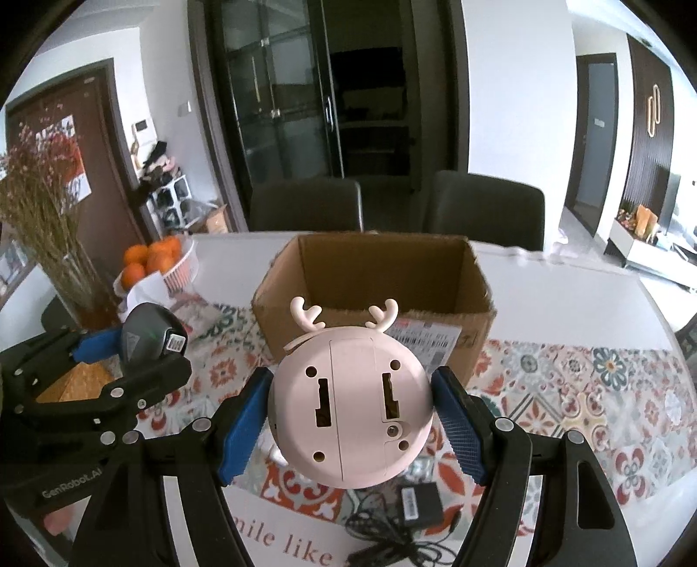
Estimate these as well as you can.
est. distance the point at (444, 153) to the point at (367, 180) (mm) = 1930
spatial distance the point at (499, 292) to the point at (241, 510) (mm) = 538
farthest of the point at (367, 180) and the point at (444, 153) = point at (367, 180)
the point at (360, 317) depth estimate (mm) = 237
